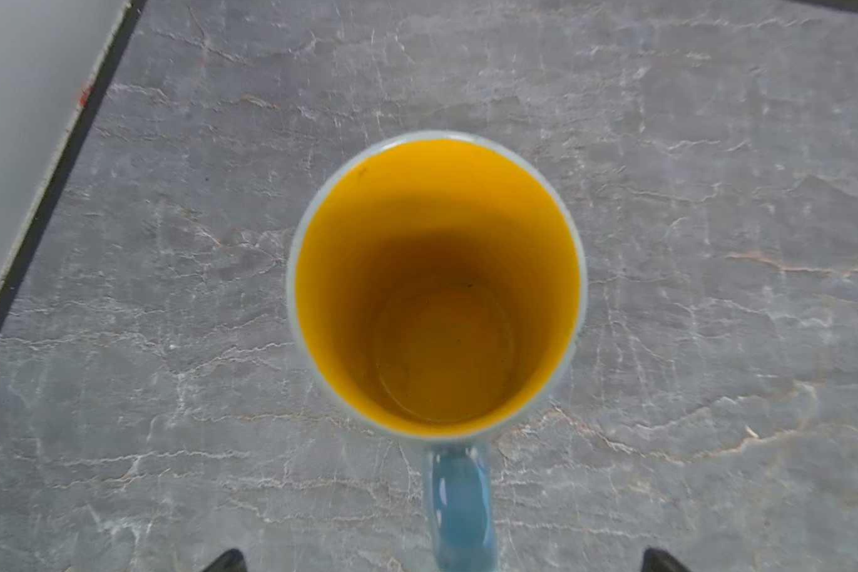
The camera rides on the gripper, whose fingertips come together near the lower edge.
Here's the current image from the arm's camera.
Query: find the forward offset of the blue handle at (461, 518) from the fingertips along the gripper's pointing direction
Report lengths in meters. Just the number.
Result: 0.019
